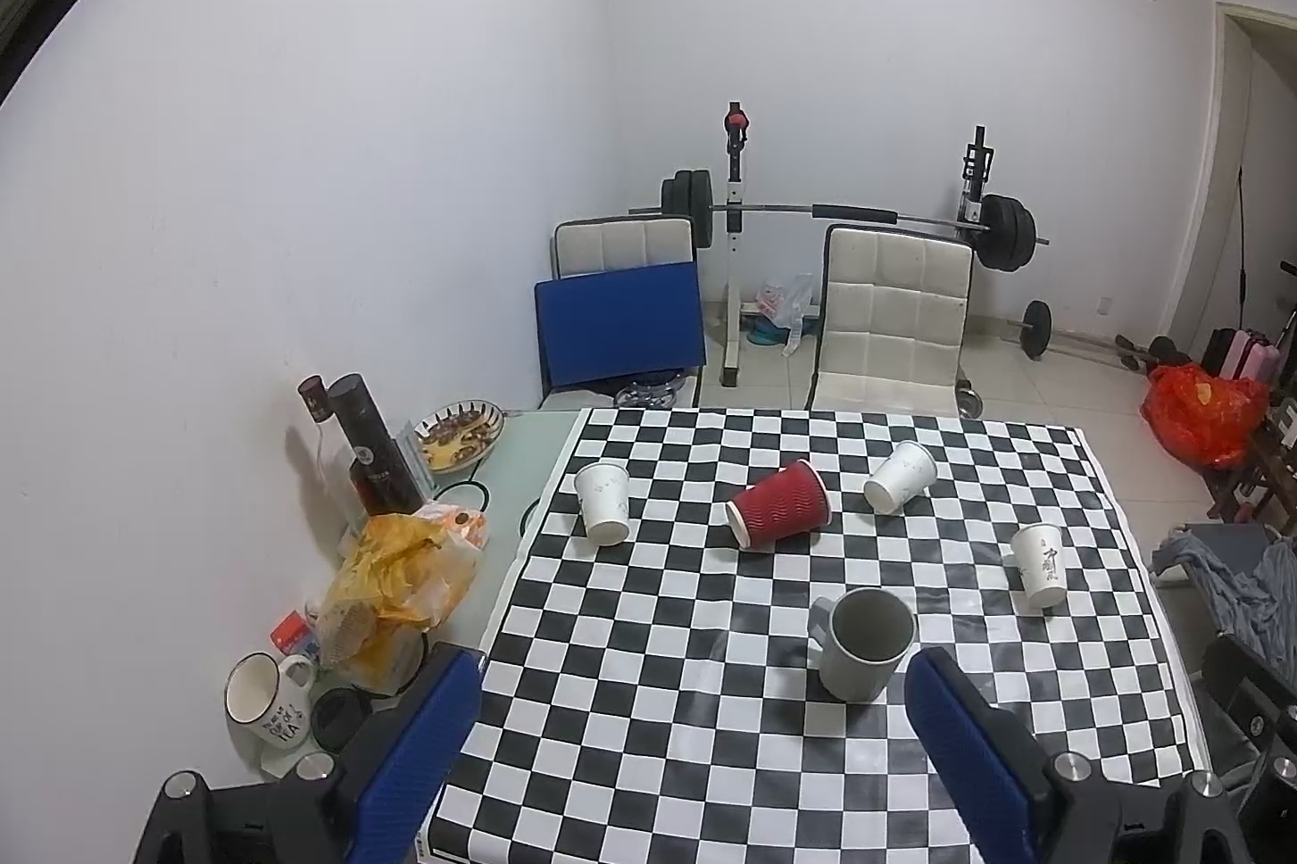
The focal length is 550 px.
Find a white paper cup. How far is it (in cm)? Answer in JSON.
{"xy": [910, 470], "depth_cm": 67.4}
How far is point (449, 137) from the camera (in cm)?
82.6
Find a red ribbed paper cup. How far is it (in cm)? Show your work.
Position in the image: (786, 502)
Edges: (733, 531), (823, 486)
Apparent size = √((823 - 733)² + (531 - 486)²) = 101 px
True size ≈ 11.9 cm
Distance from the camera = focal length × true size / apparent size = 550 × 11.9 / 101 = 64.8 cm
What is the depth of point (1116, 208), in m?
1.82
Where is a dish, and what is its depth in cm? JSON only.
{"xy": [460, 434], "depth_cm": 85.6}
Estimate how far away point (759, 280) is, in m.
2.43
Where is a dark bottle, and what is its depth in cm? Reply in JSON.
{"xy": [380, 462], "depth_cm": 61.3}
